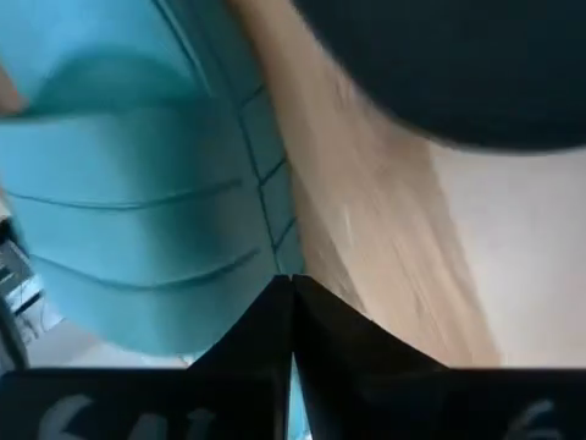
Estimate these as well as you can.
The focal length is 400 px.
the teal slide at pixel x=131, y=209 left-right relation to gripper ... left
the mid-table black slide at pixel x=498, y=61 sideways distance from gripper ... 0.037 m to the right
